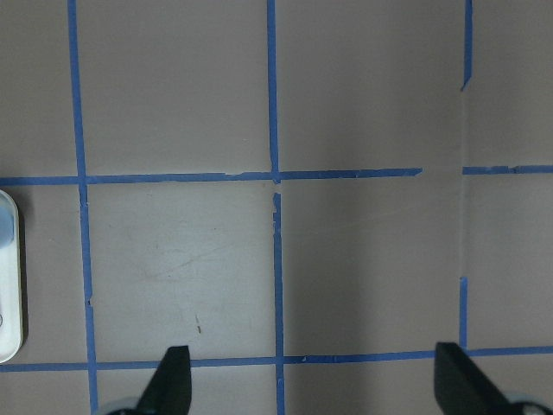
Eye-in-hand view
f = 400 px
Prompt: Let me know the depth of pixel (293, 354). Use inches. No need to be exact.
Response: Estimated at 21 in.

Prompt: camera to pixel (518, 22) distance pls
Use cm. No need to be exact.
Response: That's 50 cm.

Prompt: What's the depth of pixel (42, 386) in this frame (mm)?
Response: Estimated at 517 mm.

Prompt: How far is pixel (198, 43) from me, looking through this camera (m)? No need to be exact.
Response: Depth: 0.49 m.

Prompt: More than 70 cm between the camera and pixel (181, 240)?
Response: no

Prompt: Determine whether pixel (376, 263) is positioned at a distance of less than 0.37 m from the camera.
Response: no

